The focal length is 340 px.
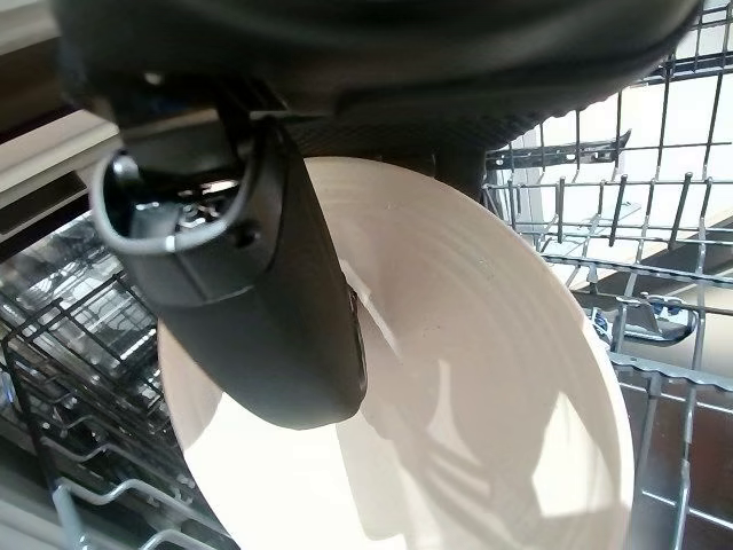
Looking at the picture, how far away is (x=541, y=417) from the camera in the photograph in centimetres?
10.8

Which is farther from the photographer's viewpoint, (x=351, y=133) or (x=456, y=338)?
(x=456, y=338)

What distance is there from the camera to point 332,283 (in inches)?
2.70

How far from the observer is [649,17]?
1.67 inches

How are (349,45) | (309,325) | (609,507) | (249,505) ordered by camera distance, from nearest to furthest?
(349,45) → (309,325) → (609,507) → (249,505)

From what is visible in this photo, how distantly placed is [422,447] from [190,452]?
0.370 ft

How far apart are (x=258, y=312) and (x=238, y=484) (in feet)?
0.47

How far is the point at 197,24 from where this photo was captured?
3.8 centimetres

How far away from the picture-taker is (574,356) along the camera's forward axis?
0.323 ft

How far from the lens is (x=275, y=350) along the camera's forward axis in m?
0.07

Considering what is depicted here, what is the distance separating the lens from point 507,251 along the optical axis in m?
0.10

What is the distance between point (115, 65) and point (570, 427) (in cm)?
12.9

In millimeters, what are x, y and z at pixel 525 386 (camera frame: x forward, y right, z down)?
(109, 50, 32)

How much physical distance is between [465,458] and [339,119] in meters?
0.12

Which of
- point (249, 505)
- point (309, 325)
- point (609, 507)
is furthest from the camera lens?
point (249, 505)

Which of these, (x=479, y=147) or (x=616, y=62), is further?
(x=479, y=147)

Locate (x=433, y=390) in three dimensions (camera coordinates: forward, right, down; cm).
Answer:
(12.5, 2.4, 3.8)

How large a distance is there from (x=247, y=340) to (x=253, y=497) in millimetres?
138

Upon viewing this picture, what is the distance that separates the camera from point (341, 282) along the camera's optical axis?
73 millimetres

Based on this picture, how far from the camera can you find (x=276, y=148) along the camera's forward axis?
53 millimetres

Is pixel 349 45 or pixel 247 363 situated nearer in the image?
pixel 349 45

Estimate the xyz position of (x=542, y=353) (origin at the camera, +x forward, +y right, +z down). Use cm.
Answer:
(10.3, 5.2, 2.0)
